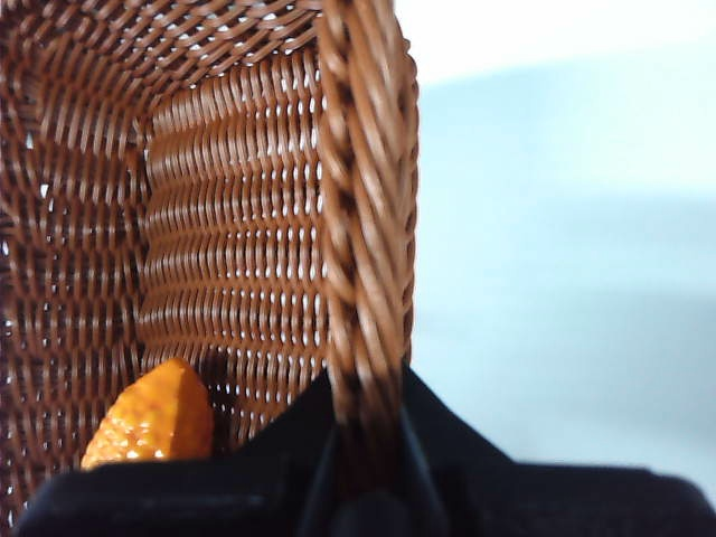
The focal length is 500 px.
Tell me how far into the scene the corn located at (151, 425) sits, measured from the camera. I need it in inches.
The camera is 7.2 inches from the corn located at (151, 425).
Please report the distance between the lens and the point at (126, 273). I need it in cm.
Looks like 24.6 centimetres.
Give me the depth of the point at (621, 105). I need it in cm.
I'd estimate 29.2 centimetres.
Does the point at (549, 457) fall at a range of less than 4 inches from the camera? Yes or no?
no
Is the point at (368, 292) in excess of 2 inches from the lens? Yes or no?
yes
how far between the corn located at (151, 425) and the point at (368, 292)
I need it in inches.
Around 5.1 inches, point to point.
